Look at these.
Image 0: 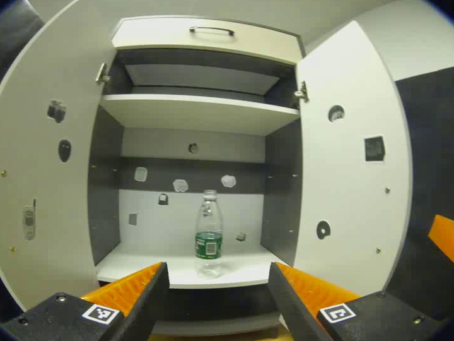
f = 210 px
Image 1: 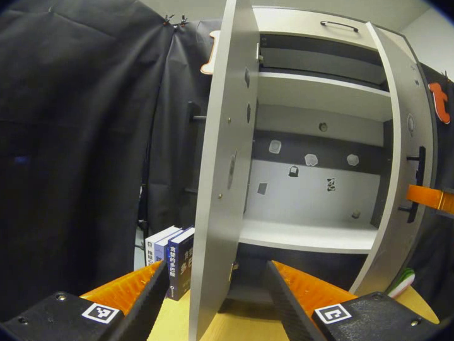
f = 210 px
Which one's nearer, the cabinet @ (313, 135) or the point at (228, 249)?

The point at (228, 249) is the nearer one.

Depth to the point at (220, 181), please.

21.3 centimeters or so.

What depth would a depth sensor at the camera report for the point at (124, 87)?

Depth: 55.4 centimeters.

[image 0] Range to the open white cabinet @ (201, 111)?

Somewhere near 45.2 centimeters.

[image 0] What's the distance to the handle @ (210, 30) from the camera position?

Close to 36.2 centimeters.

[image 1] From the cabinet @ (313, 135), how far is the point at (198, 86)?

Roughly 50.4 centimeters in a straight line.

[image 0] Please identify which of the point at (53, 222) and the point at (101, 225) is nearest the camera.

The point at (53, 222), by the look of it.

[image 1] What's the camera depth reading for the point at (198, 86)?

The camera is 75.6 centimeters from the point at (198, 86).

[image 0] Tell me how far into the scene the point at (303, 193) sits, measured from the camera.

40.6 centimeters from the camera.

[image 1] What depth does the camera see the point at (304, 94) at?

It's roughly 50.1 centimeters from the lens.

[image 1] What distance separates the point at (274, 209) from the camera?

Approximately 68.0 centimeters.

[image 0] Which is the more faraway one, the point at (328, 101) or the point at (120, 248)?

The point at (120, 248), it's more distant.

